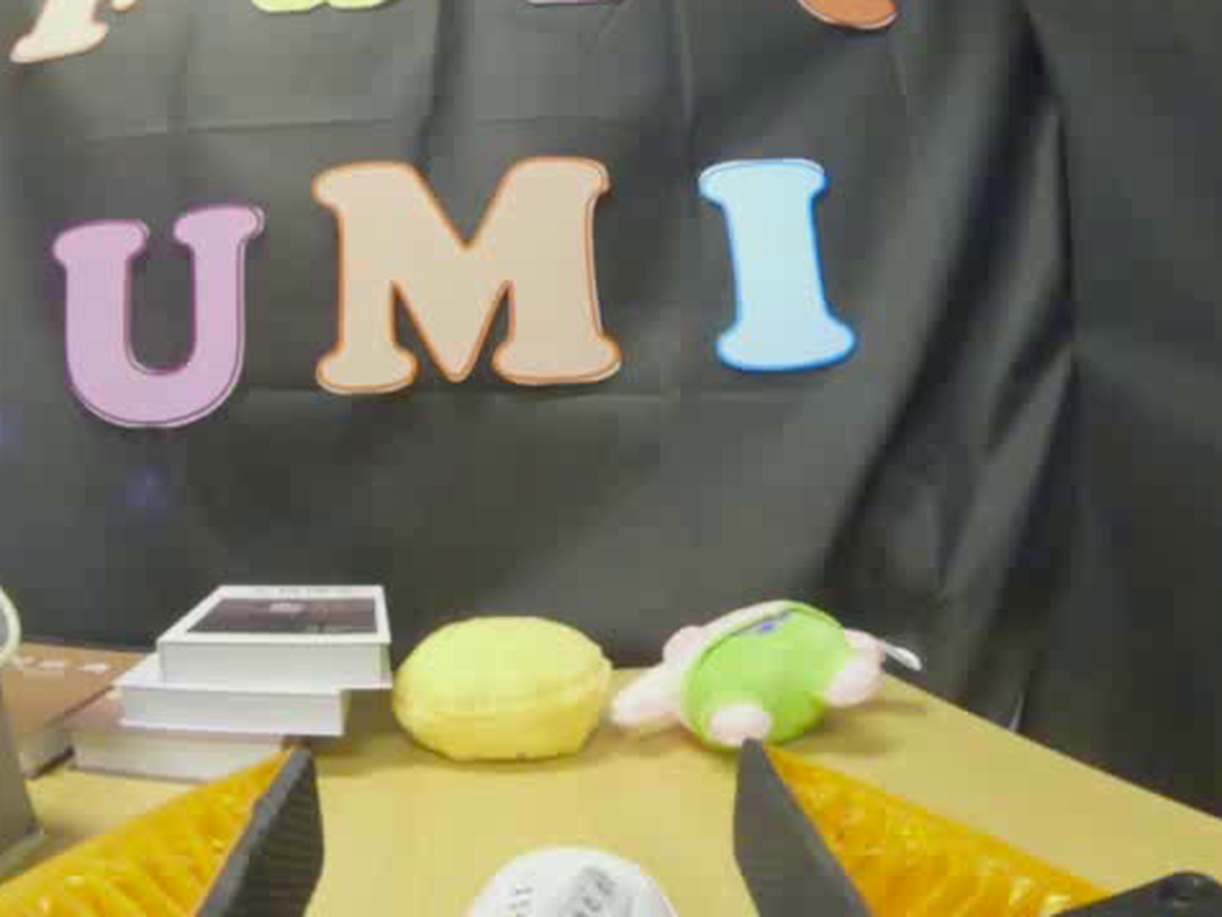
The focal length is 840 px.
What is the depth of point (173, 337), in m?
1.099
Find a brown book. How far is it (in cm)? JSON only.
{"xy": [55, 676], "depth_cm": 67.4}
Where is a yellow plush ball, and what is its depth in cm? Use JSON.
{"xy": [499, 689], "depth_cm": 60.8}
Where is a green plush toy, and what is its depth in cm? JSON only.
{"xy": [774, 663], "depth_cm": 59.4}
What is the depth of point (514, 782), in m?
0.574
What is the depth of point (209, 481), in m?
1.095
